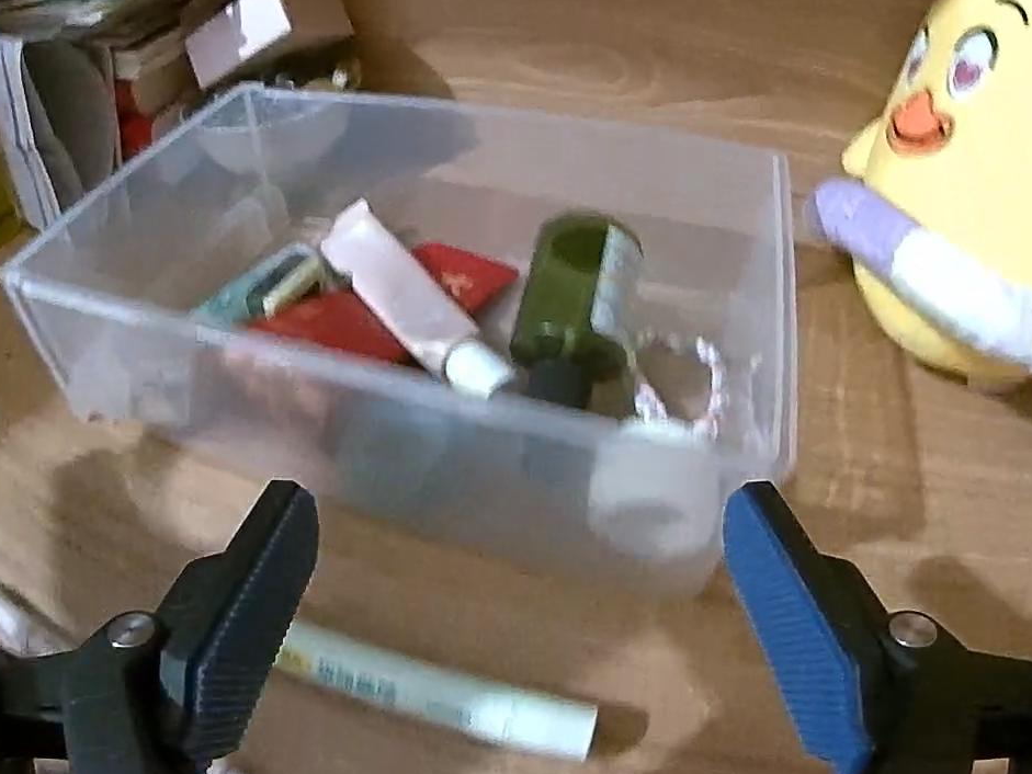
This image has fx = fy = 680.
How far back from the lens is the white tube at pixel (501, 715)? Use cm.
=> 15.2
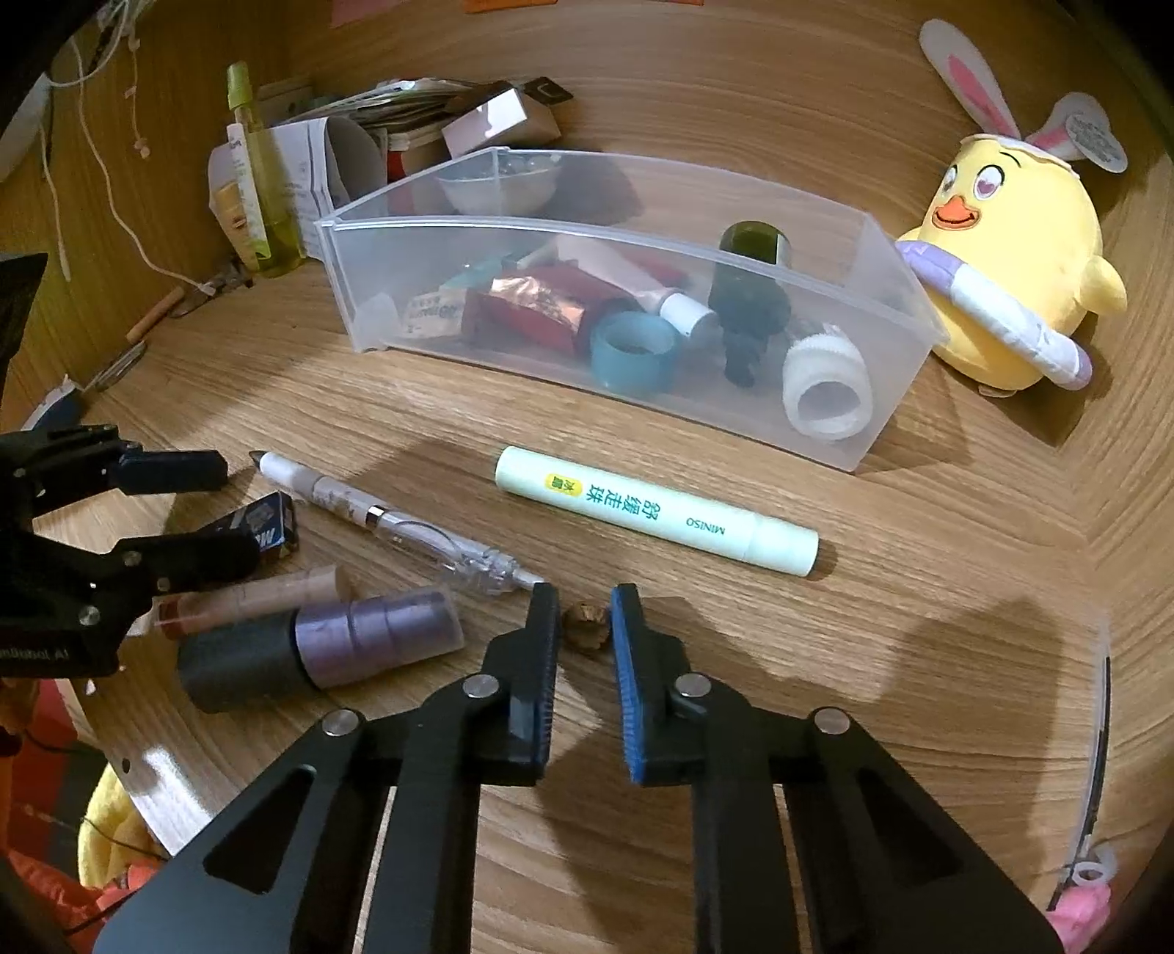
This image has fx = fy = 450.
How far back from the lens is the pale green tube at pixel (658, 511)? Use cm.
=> 13.6
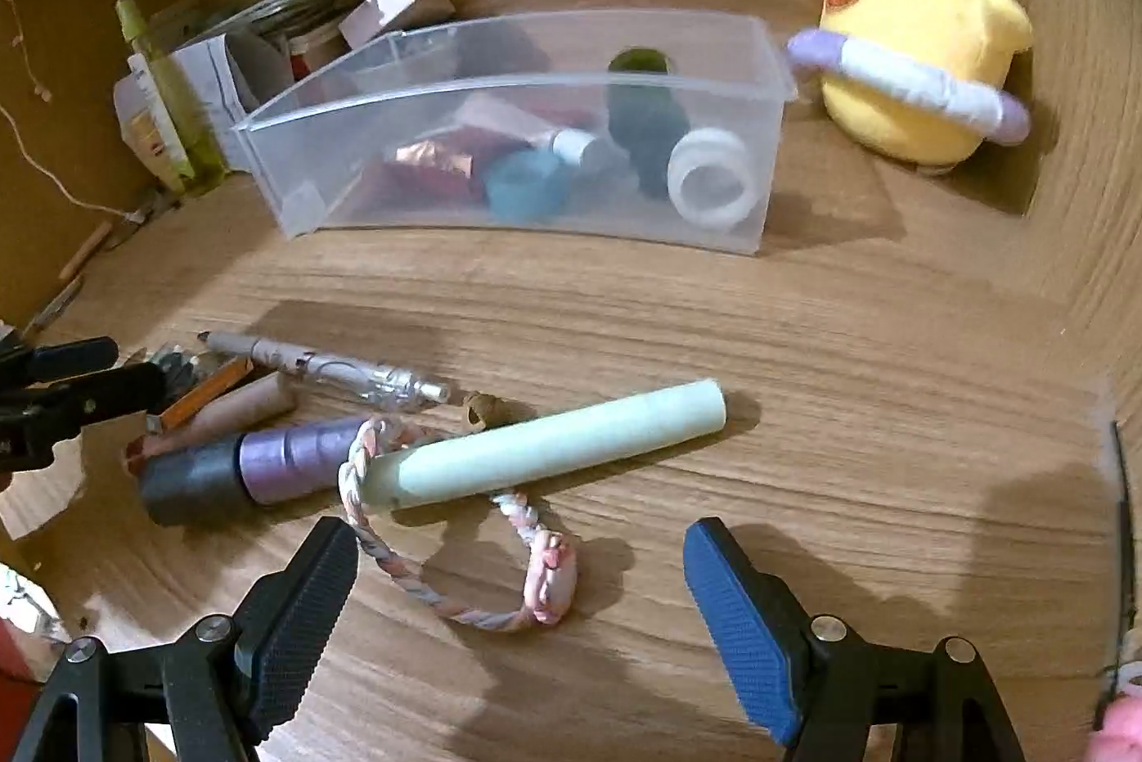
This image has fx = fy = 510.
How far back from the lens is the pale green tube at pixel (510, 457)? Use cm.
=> 13.1
